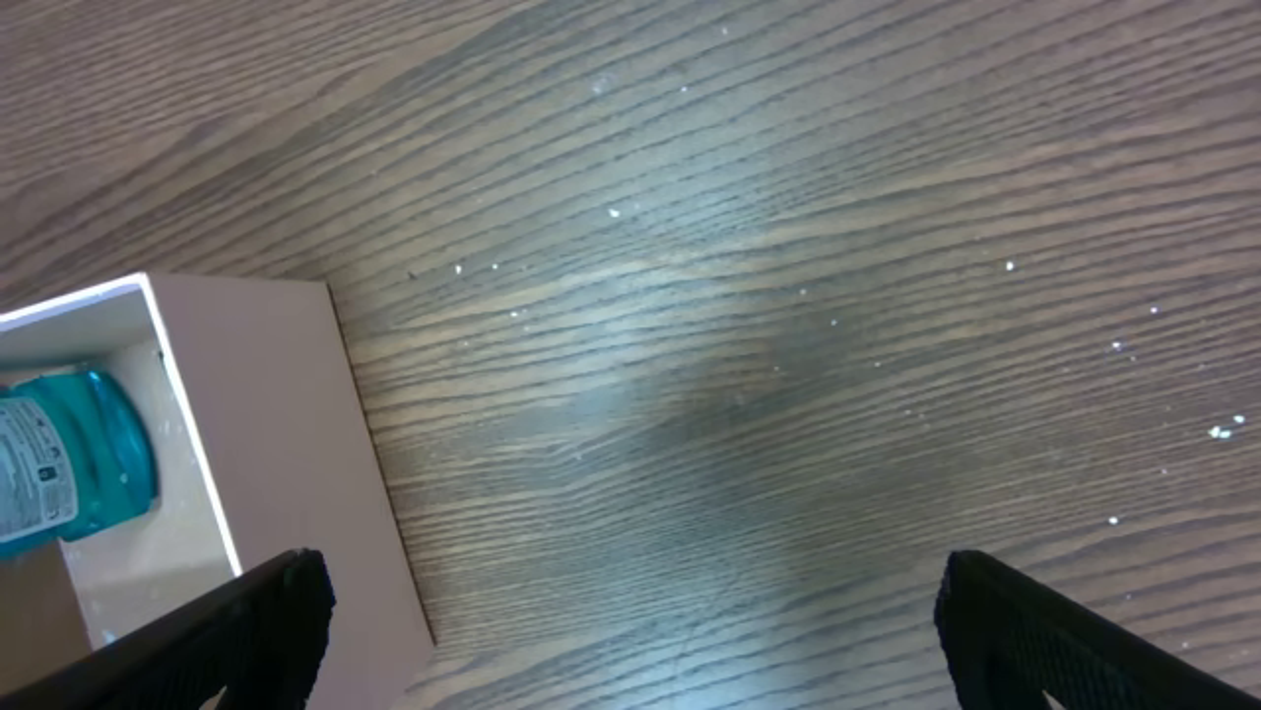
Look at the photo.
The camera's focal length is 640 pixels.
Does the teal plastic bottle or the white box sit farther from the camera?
The teal plastic bottle.
